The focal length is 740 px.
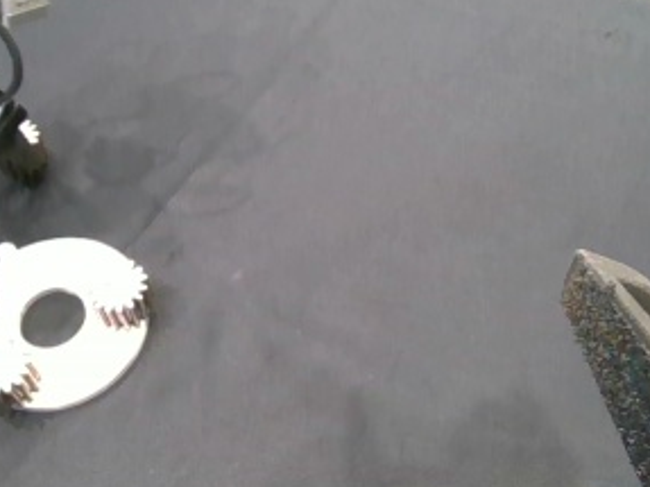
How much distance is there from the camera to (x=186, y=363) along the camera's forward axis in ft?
1.60

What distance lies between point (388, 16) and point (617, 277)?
23.94 inches

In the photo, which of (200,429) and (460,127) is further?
(460,127)

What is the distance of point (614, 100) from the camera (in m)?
0.63

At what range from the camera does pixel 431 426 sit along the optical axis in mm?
468

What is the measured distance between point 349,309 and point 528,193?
0.17m

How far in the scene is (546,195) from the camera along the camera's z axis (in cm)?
57.6

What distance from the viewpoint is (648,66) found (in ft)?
2.15

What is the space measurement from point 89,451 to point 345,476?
0.16 meters

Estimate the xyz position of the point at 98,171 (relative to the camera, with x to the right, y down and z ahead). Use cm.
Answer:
(-18.5, -6.0, 58.8)

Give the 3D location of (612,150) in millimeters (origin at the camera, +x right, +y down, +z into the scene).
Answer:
(213, -68, 601)

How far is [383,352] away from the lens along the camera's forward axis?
0.50 metres

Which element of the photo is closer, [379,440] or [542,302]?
[379,440]

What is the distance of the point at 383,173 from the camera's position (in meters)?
0.59

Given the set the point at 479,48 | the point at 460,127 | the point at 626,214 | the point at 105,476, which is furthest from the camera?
the point at 479,48

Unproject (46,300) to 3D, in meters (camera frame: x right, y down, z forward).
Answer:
(-0.203, 0.041, 0.513)

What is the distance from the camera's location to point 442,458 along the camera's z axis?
45.6 cm

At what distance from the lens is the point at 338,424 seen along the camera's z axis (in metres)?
0.47

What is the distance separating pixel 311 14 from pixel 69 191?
279mm

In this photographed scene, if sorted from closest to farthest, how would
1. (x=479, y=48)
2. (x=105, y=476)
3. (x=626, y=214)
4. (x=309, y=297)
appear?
(x=105, y=476) < (x=309, y=297) < (x=626, y=214) < (x=479, y=48)

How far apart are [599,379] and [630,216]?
477 mm

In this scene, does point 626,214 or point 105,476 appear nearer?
point 105,476

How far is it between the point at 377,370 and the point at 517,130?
0.786 ft
